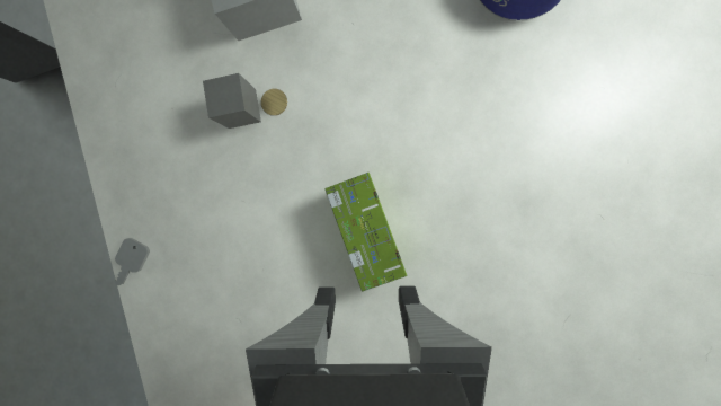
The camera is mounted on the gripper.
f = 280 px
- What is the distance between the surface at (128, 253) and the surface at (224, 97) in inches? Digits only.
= 7.2
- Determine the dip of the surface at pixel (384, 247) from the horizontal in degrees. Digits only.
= 0
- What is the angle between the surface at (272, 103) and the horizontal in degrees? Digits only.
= 0
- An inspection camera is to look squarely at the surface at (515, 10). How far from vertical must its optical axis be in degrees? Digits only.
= 90
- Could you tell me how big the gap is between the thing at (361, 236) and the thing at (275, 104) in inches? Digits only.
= 3.5
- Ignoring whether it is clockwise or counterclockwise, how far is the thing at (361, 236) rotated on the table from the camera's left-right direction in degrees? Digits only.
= 70
